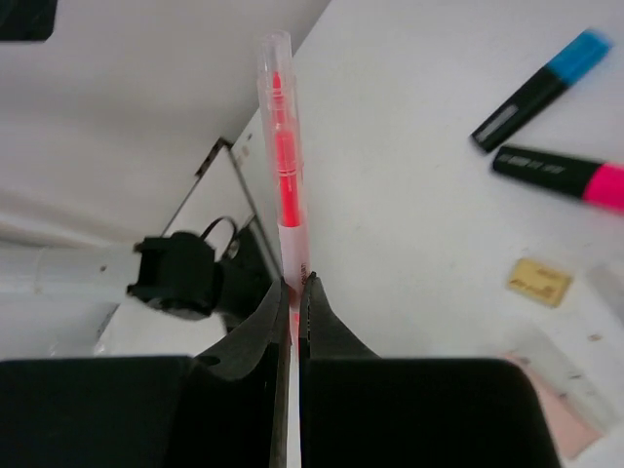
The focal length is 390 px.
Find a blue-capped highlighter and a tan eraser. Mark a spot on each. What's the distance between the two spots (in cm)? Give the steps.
Blue-capped highlighter: pixel (586, 51), depth ≈ 26.5 cm
Tan eraser: pixel (542, 283), depth ≈ 25.0 cm
Gap in the image plane ≈ 16.4 cm
Depth gap = 26.5 − 25.0 = 1.5 cm
Total distance = √(gap in the image plane² + depth gap²) = √(16.4² + 1.5²) = 16.5 cm
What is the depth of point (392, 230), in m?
0.36
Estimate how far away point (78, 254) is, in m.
0.39
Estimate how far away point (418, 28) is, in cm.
40.6
